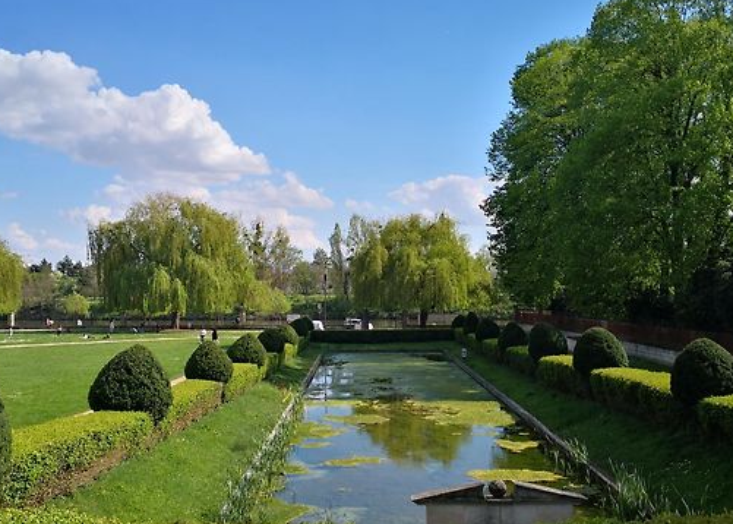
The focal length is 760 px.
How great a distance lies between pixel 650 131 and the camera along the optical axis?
2434cm

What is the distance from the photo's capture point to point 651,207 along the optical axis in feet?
79.5

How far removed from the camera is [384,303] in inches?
1957

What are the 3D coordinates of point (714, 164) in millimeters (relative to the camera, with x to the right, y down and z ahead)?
(10756, -2997, 23556)

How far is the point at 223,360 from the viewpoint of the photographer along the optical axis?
1788 cm

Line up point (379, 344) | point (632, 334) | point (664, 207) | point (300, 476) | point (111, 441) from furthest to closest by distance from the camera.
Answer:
point (379, 344) > point (632, 334) > point (664, 207) > point (300, 476) > point (111, 441)

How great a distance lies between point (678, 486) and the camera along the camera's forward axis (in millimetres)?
11021

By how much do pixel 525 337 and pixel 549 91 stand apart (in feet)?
41.2

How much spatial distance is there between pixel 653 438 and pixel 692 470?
6.58ft

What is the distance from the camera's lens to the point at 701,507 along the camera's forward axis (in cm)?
1005

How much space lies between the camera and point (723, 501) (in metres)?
10.0

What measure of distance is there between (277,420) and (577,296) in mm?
16039

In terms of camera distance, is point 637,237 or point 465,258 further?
point 465,258

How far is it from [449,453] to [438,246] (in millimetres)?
34515

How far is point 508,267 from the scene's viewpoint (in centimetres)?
4067

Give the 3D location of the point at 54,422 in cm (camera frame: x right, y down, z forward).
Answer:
(-433, 223, 1059)

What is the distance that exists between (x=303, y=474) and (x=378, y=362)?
24.4 m

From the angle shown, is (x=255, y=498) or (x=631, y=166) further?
(x=631, y=166)

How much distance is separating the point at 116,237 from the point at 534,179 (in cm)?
2960

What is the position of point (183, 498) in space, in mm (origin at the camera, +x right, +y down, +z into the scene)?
(-2552, 3301, 10586)

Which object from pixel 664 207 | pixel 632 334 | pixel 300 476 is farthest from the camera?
pixel 632 334

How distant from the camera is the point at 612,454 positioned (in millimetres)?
13674

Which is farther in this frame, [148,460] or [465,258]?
[465,258]
